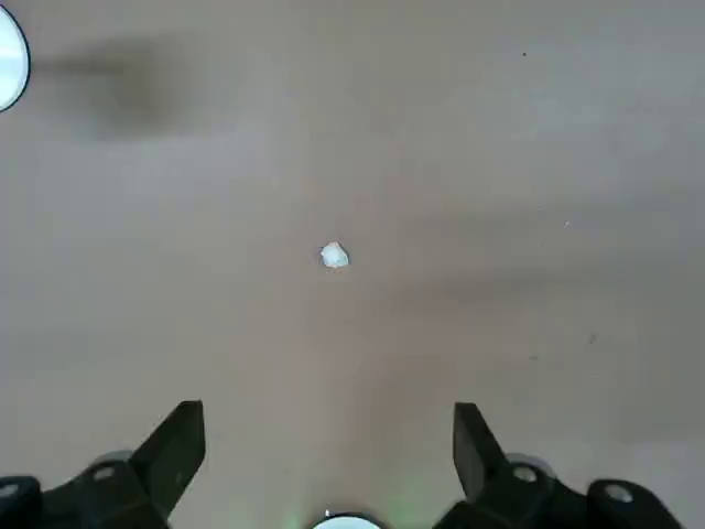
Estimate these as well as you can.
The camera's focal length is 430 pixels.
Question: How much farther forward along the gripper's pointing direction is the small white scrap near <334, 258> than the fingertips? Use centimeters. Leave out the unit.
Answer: 41.7

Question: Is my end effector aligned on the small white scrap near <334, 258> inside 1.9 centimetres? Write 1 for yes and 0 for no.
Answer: 0

